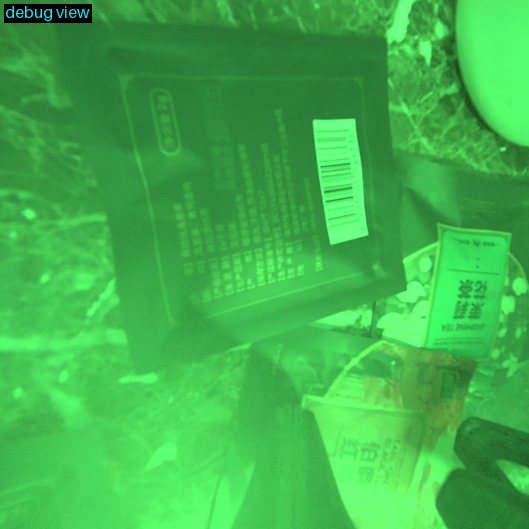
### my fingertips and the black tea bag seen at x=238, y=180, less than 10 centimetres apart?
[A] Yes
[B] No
A

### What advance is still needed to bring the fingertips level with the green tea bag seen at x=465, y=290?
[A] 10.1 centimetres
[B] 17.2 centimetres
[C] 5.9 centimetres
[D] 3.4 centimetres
D

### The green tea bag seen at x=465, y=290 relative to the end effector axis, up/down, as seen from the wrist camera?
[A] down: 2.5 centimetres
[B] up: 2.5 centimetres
B

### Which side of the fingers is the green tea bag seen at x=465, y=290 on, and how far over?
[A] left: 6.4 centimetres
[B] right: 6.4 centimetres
B

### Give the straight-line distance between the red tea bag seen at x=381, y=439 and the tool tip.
3.0 centimetres

